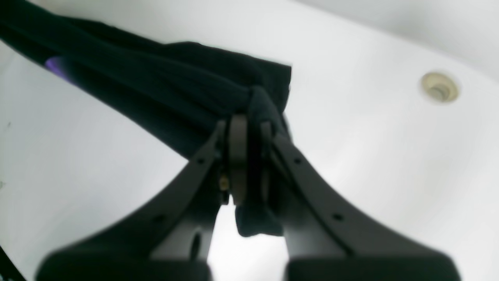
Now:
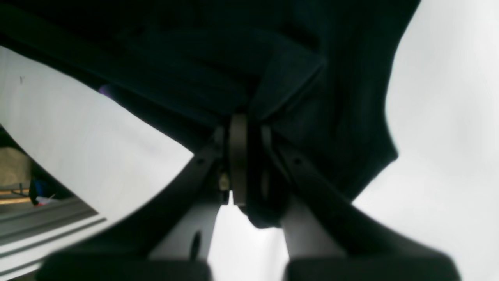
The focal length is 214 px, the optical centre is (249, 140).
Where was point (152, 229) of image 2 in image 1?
on the gripper
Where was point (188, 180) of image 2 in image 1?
on the gripper
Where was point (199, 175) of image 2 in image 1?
on the gripper
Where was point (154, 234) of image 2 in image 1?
on the gripper
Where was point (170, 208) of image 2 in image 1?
on the gripper
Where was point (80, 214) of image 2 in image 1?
out of view
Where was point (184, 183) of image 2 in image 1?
on the gripper
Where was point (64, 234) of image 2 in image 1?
out of view
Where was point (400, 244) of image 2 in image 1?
on the gripper
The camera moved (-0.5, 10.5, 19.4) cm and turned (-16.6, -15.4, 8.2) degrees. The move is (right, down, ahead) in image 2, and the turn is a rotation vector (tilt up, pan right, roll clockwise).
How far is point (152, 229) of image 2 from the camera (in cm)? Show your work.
Match in image 1: it moves with the camera, so can't triangulate
Depth by eye: about 5.2 cm
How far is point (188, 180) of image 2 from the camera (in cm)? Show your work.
Match in image 1: it moves with the camera, so can't triangulate
Depth by eye: about 7.3 cm
